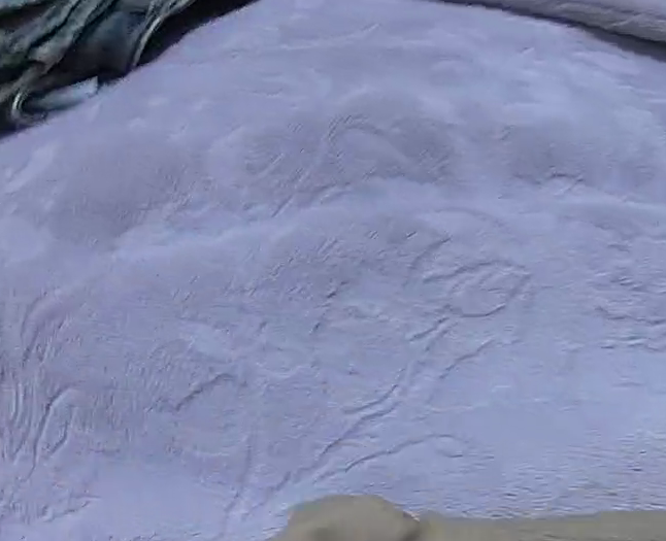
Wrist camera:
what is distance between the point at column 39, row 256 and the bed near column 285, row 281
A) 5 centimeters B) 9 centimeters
B

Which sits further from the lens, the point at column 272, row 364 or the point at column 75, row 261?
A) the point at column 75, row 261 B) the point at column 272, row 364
A

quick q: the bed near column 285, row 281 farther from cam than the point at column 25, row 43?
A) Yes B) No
B

